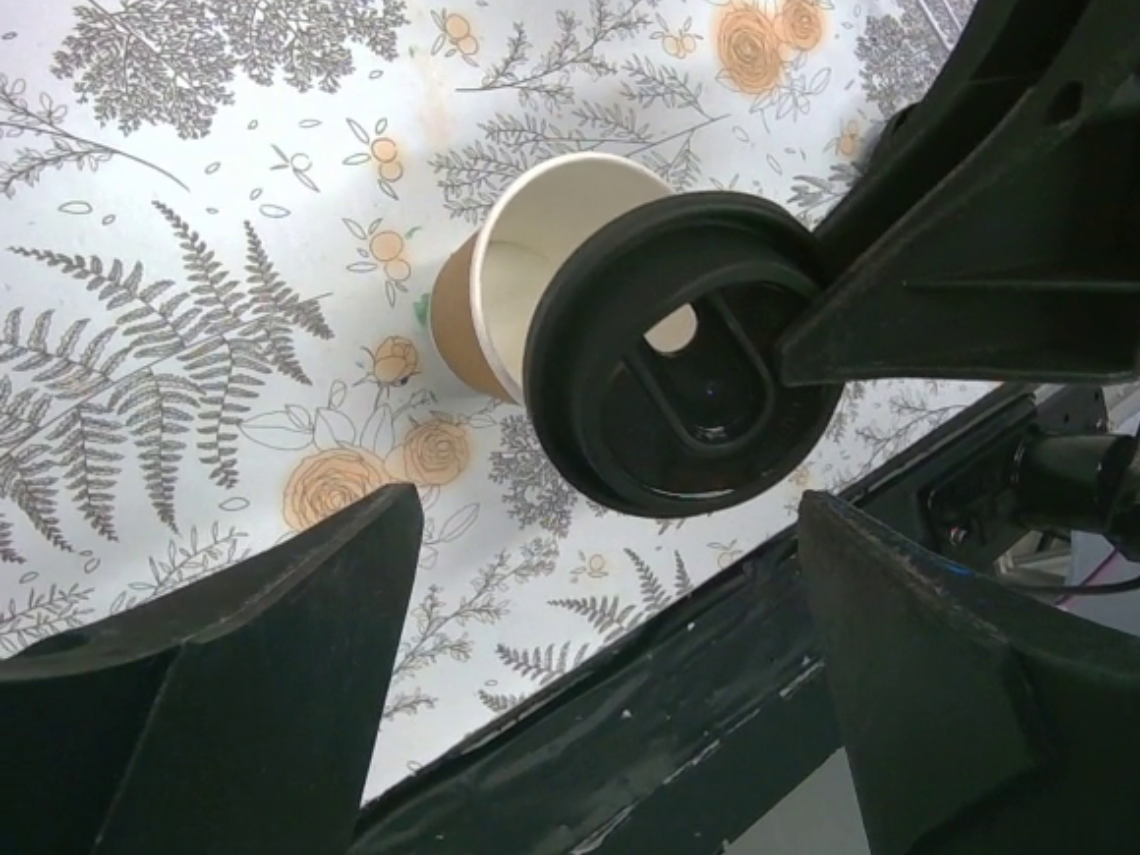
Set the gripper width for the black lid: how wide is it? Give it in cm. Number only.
6.2

